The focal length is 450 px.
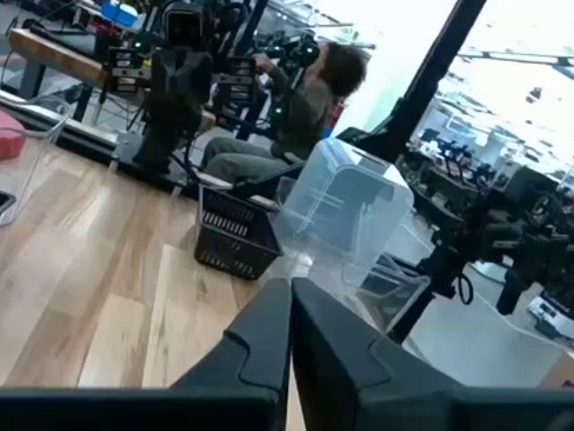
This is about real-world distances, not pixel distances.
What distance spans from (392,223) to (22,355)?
1.501 feet

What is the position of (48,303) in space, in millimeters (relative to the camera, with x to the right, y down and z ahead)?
(-205, 76, 369)

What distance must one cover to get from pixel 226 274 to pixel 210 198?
0.171 m

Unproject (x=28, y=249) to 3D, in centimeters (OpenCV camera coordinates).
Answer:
(-25.5, 3.3, 42.1)

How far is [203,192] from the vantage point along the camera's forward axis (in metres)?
0.682

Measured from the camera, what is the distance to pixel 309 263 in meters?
0.610

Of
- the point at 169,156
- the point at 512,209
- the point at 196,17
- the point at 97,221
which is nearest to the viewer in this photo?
the point at 97,221

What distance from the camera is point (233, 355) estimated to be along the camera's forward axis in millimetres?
66

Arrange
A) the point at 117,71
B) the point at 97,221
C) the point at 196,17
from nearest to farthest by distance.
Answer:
the point at 97,221
the point at 196,17
the point at 117,71

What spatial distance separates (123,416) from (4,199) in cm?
40.6

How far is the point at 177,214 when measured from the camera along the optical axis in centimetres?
67.2

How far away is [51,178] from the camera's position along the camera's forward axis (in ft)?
1.925

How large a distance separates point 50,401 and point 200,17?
0.686 meters

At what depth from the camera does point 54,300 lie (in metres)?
0.377

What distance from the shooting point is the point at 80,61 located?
1669 mm

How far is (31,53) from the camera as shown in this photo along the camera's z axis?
1647 millimetres

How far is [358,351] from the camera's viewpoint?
6.9 cm

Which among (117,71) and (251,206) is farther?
(117,71)

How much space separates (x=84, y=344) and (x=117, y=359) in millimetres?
29

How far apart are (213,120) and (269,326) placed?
0.708 m

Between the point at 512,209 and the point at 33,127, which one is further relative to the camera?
the point at 512,209

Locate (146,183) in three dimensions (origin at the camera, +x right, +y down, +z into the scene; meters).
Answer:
(-0.234, -0.054, 0.731)

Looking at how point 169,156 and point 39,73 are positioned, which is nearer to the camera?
point 169,156
